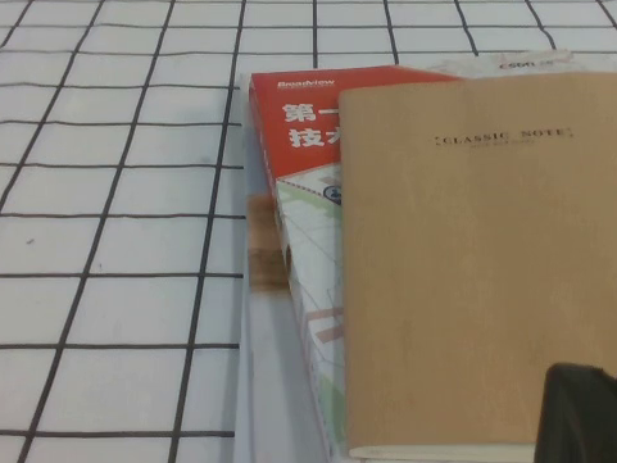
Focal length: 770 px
the spot at pixel (431,105) distance to camera (centimetres): 35.8
the spot at pixel (576,402) range from camera (centimetres): 9.7
camera-to-spot at pixel (348,285) distance (centimetres): 26.5
the spot at pixel (31,169) observed depth (centimetres): 38.0
nearer to lens (the spot at pixel (148,273) / the spot at pixel (456,312)): spot at pixel (456,312)
range to the spot at pixel (187,190) (centimetres): 36.5
